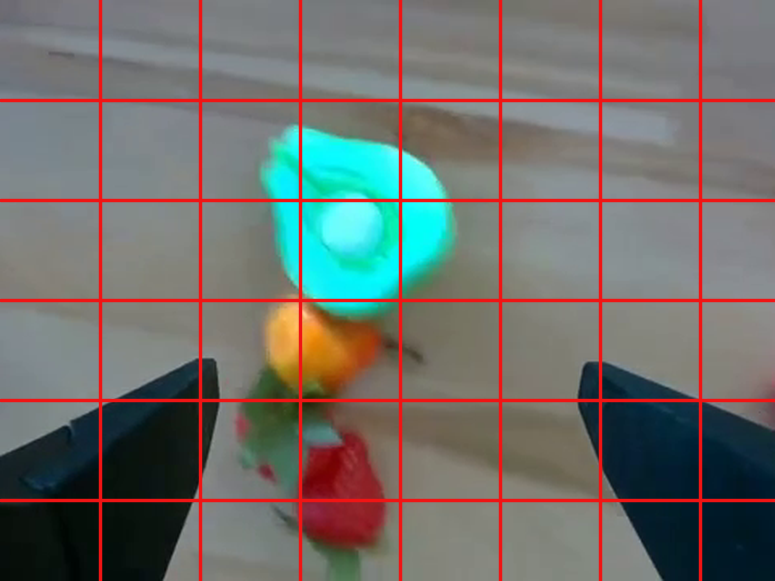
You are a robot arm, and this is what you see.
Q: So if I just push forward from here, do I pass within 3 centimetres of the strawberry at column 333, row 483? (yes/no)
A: no
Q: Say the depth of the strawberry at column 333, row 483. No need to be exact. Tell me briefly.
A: Looks like 17 centimetres.
